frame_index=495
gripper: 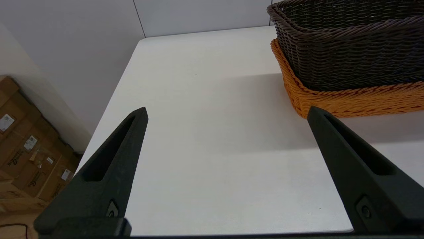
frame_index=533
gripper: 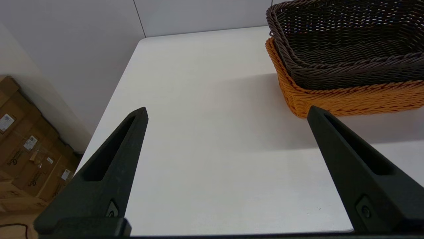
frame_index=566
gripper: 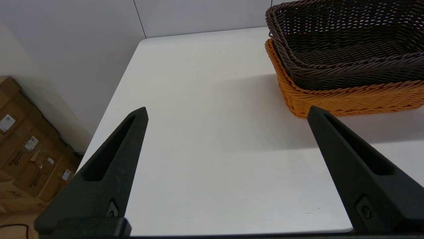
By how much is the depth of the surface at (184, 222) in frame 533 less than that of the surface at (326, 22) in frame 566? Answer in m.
0.17
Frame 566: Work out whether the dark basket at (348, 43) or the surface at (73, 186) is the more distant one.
dark basket at (348, 43)
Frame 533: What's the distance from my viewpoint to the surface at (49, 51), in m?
0.64
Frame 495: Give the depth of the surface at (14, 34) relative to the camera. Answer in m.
0.60
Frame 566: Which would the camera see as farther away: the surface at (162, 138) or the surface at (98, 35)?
surface at (98, 35)
